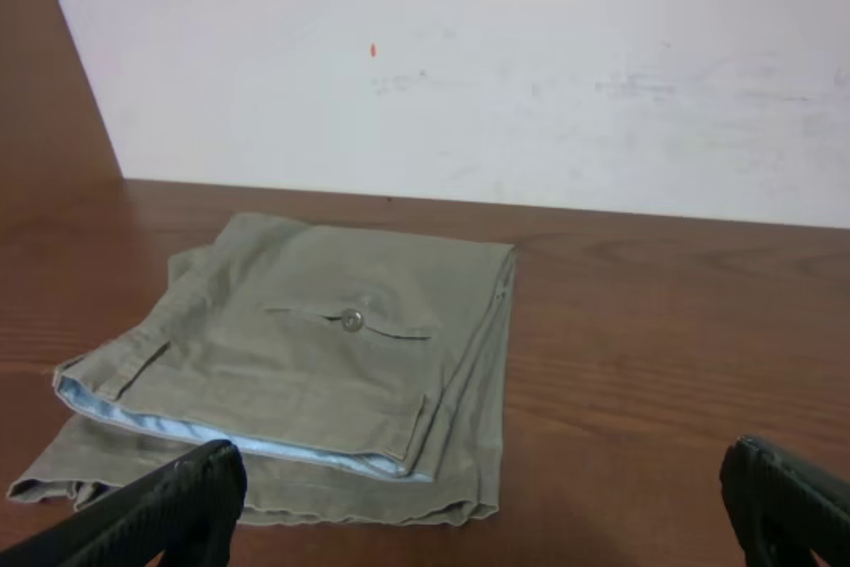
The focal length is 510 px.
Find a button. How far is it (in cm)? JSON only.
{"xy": [350, 315], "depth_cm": 37.1}
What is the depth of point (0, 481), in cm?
27.7
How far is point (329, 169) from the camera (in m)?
0.608
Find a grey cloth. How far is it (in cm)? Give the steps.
Location: (361, 408)
Edges: (92, 352), (503, 392)
Span in the image = sqrt((503 - 92)**2 + (392 - 352)**2) = 413 px
Physical span ~ 25.3 cm
Depth = focal length * physical span / span in the image = 510 * 25.3 / 413 = 31.2 cm
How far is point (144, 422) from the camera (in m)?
0.286
